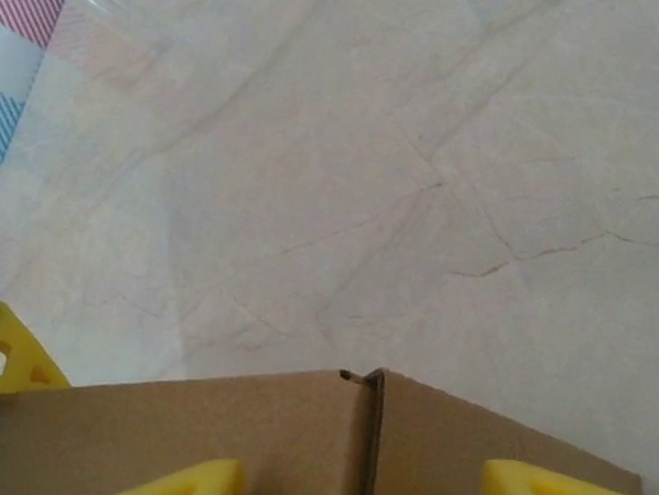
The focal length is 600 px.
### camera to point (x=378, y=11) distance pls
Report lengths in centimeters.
35.3 centimeters, roughly.

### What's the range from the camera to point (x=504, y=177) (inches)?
Somewhere near 10.0 inches.

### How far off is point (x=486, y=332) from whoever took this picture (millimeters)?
Roughly 233 millimeters.

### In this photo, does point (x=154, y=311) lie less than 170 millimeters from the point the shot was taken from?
No.

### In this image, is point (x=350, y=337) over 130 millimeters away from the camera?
Yes.

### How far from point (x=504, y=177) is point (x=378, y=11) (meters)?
Straight line: 0.154 meters.

